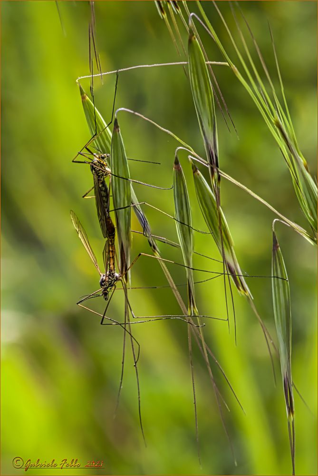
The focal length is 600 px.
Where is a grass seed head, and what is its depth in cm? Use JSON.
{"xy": [203, 98], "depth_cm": 7.8}
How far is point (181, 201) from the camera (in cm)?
8.3
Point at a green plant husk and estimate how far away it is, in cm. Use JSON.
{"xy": [106, 148], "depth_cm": 9.4}
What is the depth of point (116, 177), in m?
0.083
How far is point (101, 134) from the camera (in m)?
0.092
